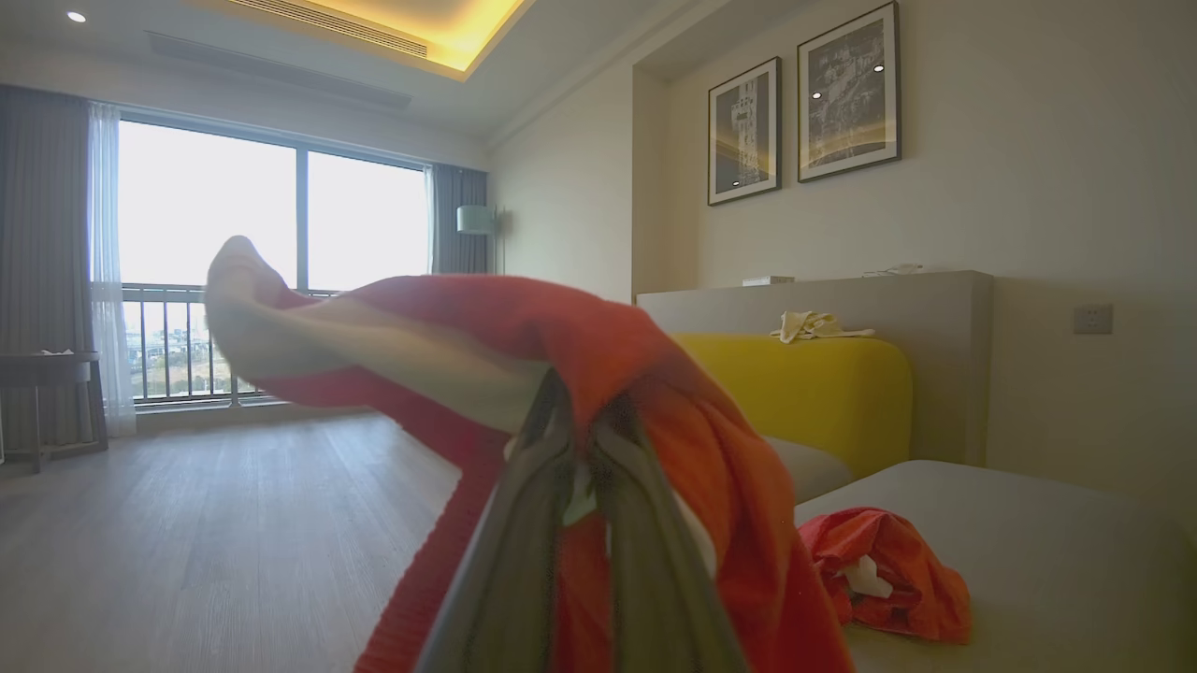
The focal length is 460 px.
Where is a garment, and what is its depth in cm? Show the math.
Position in the image: (858, 534)
Edge pixels: (875, 627), (897, 515)
Size in pixels = √((897 - 875)² + (627 - 515)²) = 114 px
Actual size ≈ 12.4 cm
Depth = focal length · actual size / size in pixels = 460 · 12.4 / 114 = 50.0 cm
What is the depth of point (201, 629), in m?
1.021
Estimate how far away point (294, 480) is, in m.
2.010
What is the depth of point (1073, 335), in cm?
132.6
